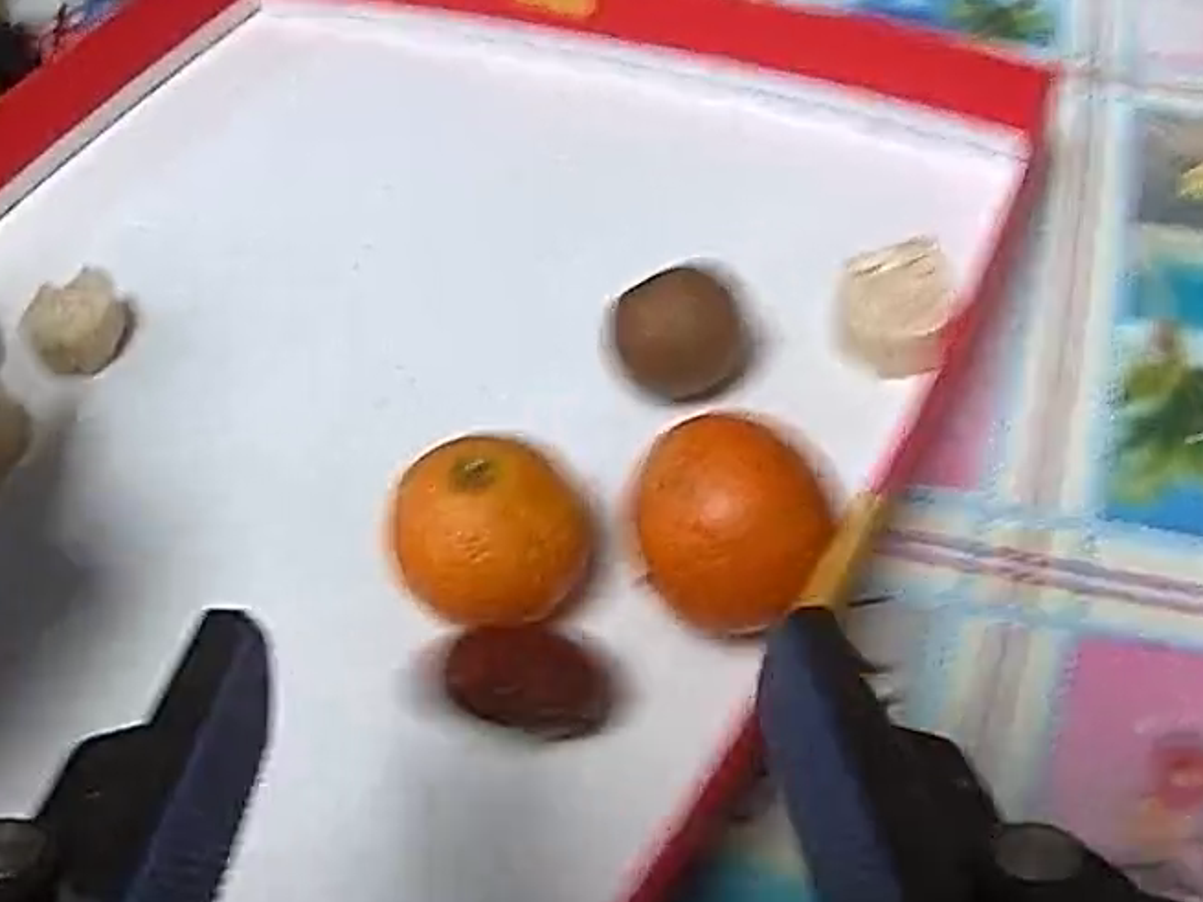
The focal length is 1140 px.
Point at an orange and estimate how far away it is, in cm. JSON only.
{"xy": [487, 520], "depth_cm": 16.0}
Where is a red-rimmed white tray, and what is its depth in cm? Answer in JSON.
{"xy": [375, 190], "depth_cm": 26.4}
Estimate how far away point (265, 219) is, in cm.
26.4
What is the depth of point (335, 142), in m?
0.282
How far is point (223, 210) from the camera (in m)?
0.271
